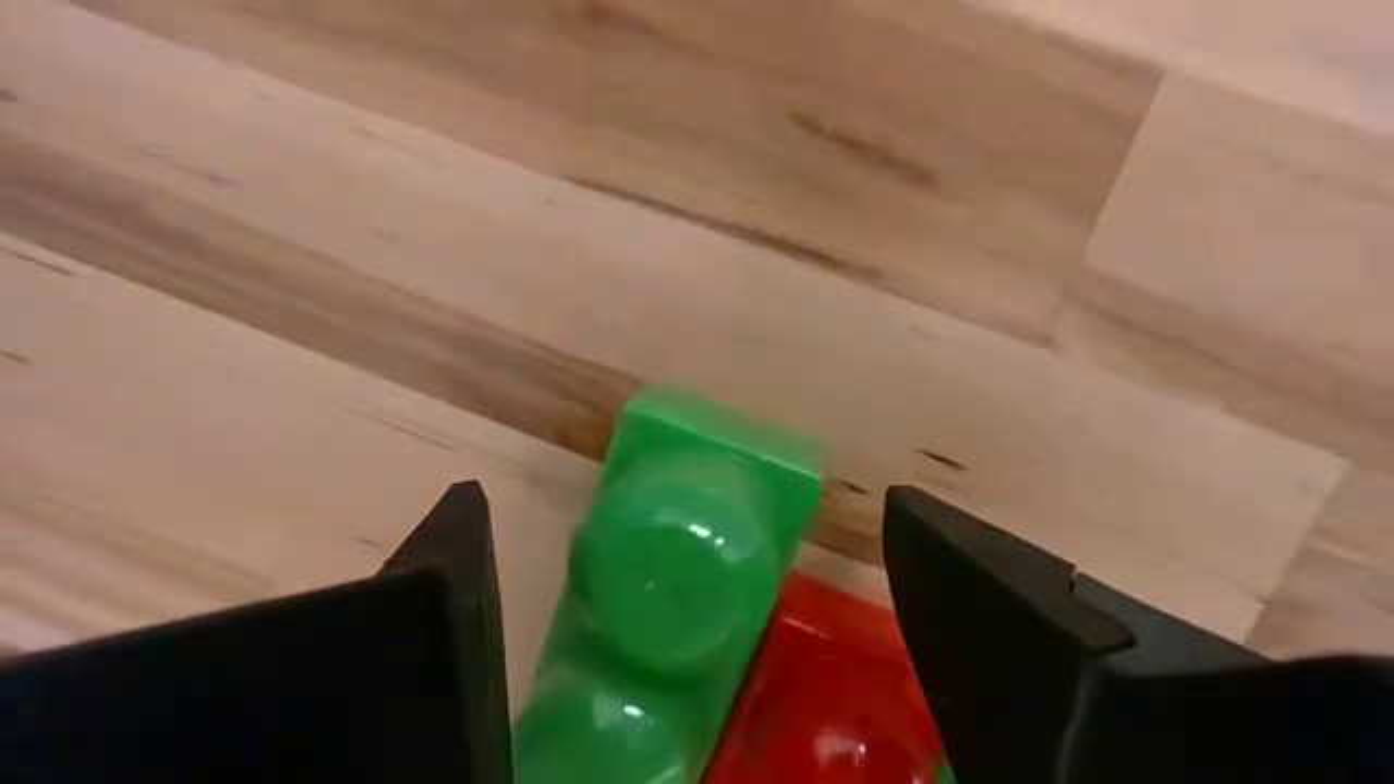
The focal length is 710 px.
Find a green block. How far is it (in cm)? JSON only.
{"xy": [685, 545], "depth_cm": 8.6}
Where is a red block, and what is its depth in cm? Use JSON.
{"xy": [830, 726], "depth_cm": 9.9}
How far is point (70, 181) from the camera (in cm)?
12.8
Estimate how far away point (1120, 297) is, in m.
0.107
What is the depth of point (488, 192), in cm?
11.8
